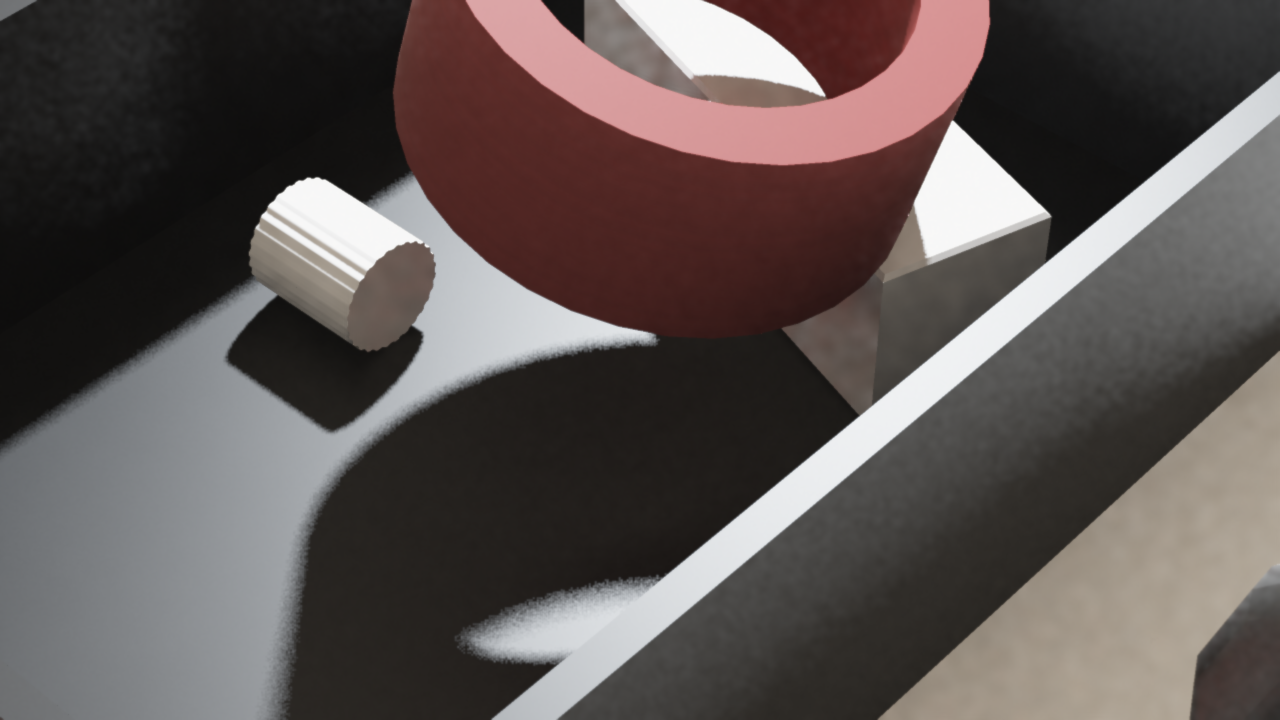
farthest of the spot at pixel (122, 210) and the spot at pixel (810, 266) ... The spot at pixel (122, 210).
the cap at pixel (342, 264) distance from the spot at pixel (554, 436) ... 2.1 inches.
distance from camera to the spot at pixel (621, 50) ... 24.3 inches.
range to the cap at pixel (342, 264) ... 22.7 inches.
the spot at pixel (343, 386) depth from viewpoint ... 22.9 inches.
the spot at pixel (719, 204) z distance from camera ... 19.7 inches.
